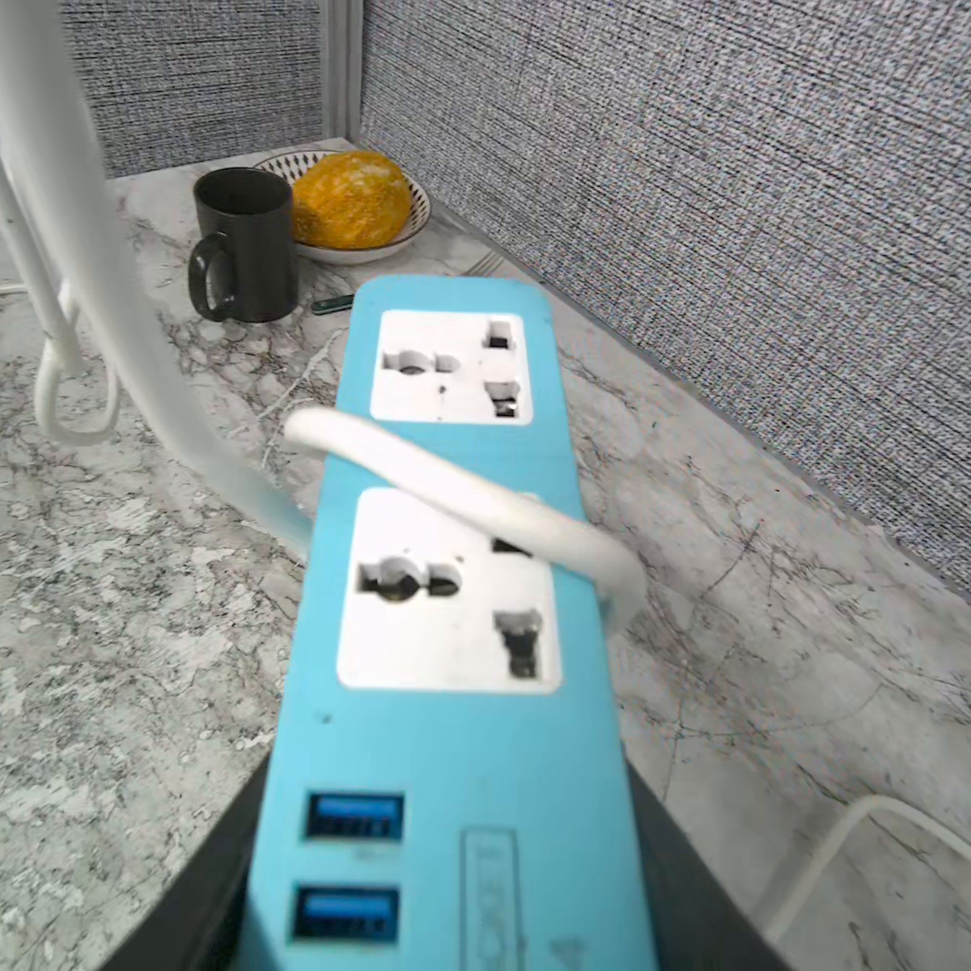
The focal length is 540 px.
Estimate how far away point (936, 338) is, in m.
0.385
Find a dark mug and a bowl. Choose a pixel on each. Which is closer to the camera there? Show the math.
Dark mug: pixel (248, 244), depth ≈ 46.7 cm
Bowl: pixel (411, 228), depth ≈ 60.6 cm
Depths: 46.7 < 60.6
Closer to the camera: dark mug
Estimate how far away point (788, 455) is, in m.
0.490
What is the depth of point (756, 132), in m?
0.433
